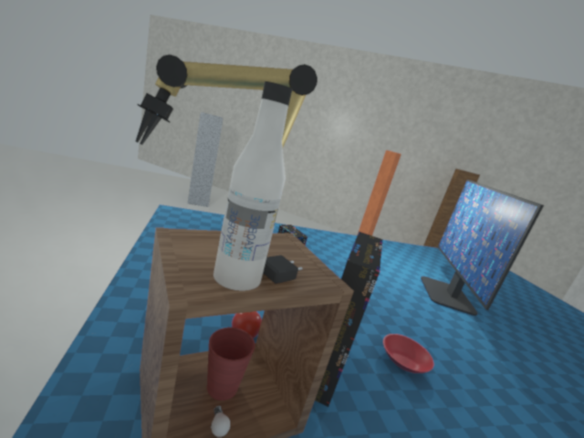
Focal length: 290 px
From the camera, how far is the plug at [280, 269]? No need to be exact. Use a full sentence.
Answer: Measured from the camera, the plug at [280, 269] is 15 inches away.
Quick check: how far is the bottle at [254, 195] from the plug at [280, 269]? No need to be exact. Use a full sentence.
Answer: The segment joining the bottle at [254, 195] and the plug at [280, 269] has a length of 5 inches.
Is the box at [362, 286] nearer the camera than the bottle at [254, 195], or is it the reverse? Use a full sentence.
Answer: In the comparison between the box at [362, 286] and the bottle at [254, 195], the closer to the camera is the bottle.
Given the surface at [471, 222] and the cup at [225, 370], return the one farther from the camera. Use a full sentence.
Answer: For the surface at [471, 222] versus the cup at [225, 370], the deeper object is the surface at [471, 222].
